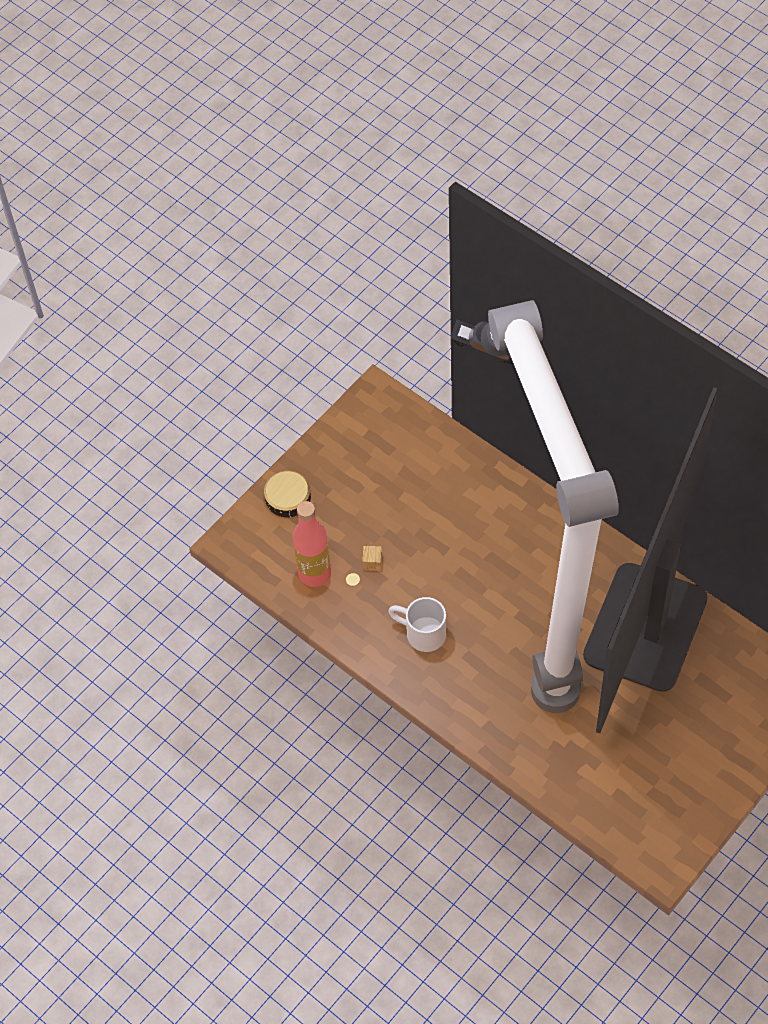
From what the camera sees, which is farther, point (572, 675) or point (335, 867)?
point (335, 867)

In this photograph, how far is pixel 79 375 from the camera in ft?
15.711

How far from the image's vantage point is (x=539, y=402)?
118.25 inches

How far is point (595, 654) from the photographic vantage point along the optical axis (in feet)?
11.680

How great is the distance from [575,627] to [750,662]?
0.472m

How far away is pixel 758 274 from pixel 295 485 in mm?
1641

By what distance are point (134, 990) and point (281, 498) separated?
3.544 ft

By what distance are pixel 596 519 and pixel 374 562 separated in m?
0.864

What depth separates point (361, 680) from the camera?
357.5cm

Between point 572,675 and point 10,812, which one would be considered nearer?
point 572,675

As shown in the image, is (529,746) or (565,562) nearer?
(565,562)

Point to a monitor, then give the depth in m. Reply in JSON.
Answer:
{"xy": [652, 599], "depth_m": 3.439}

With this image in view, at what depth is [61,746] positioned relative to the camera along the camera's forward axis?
4.314 meters

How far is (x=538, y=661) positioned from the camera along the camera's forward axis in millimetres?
3430

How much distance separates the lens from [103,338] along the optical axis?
4840mm

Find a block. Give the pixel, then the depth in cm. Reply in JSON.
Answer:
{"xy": [372, 558], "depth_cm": 364.6}

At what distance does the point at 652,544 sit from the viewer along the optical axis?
321.5 centimetres

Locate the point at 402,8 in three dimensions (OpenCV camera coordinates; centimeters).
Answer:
(4.9, -132.6, 533.4)

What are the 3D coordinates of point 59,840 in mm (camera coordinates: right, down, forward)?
(-674, 683, 4208)
